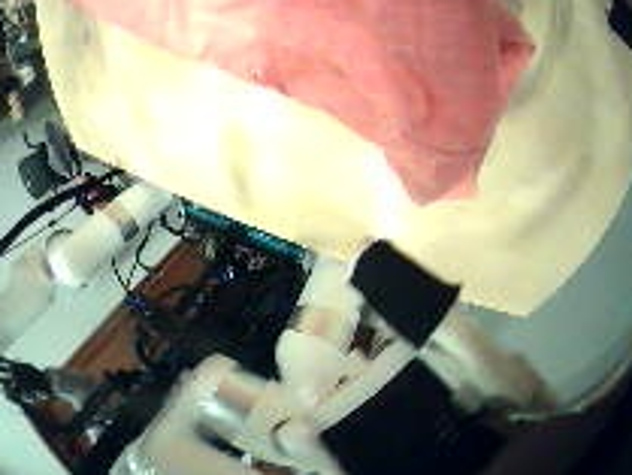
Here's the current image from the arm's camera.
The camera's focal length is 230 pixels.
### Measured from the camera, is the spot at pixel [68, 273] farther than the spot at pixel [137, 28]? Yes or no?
Yes

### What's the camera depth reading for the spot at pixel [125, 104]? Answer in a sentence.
The photo places the spot at pixel [125, 104] at a depth of 26.0 cm.

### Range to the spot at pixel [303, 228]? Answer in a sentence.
Seen from the camera, the spot at pixel [303, 228] lies at a depth of 34.0 cm.

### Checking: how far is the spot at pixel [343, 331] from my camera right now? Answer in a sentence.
The z-distance from the camera to the spot at pixel [343, 331] is 31.2 cm.

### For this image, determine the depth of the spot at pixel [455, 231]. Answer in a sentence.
The estimated depth of the spot at pixel [455, 231] from the camera is 26.4 cm.

